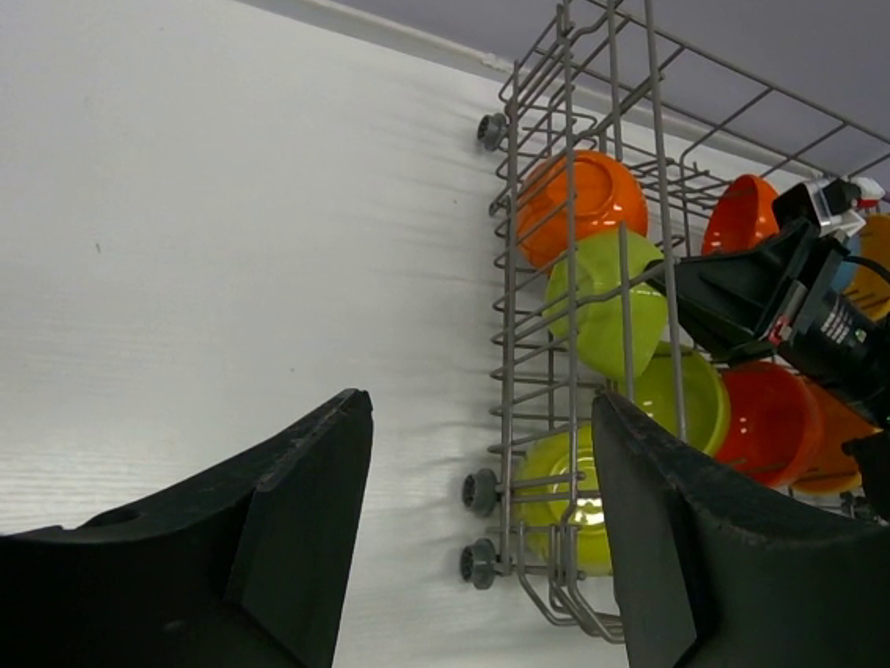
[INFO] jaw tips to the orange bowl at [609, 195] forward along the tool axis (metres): 0.300
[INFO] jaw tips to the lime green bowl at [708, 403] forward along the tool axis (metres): 0.172
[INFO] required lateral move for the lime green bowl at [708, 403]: right
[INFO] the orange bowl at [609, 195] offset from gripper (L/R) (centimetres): 8.5 to the right
